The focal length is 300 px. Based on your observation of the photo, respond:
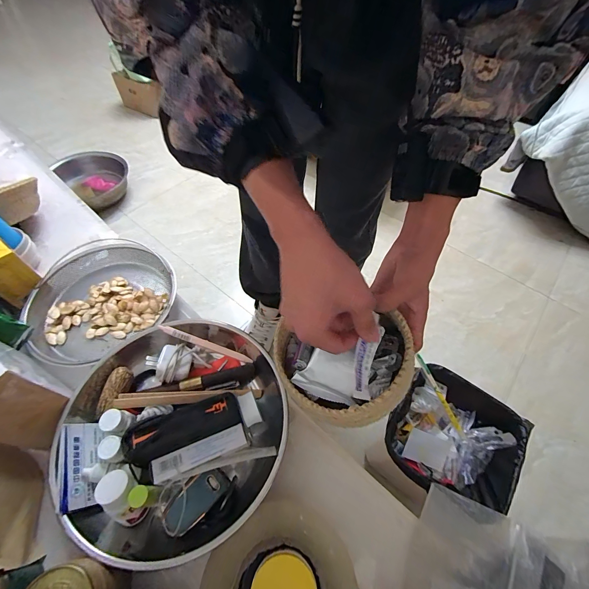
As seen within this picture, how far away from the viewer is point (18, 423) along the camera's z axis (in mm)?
343

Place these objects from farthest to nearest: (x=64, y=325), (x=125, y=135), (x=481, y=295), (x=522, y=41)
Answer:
(x=125, y=135), (x=481, y=295), (x=64, y=325), (x=522, y=41)

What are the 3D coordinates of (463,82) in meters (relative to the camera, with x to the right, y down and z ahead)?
(0.150, -0.189, 0.264)

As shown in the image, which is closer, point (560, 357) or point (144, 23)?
point (144, 23)

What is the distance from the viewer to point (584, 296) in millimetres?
1126

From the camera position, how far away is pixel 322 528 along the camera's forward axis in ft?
0.980

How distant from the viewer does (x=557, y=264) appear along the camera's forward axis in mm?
1210

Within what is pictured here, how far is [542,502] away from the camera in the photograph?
2.543 feet

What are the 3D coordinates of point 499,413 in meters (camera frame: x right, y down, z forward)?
(0.432, 0.252, 0.625)

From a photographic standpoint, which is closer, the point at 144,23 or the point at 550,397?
the point at 144,23

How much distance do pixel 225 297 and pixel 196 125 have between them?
0.865 m

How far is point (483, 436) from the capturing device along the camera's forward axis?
632mm

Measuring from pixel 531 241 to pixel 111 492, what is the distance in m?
1.649

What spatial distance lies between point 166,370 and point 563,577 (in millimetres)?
449

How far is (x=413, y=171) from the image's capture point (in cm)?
32.6

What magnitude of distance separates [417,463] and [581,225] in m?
1.181

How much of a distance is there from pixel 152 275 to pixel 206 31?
37.9 cm

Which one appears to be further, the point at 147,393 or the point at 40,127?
the point at 40,127

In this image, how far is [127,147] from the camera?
5.520 feet

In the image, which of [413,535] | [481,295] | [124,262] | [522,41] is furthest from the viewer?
[481,295]

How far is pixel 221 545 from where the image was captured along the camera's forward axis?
0.932 feet

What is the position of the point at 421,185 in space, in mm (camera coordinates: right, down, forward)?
(140, -120, 327)

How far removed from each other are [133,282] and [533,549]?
60.0cm
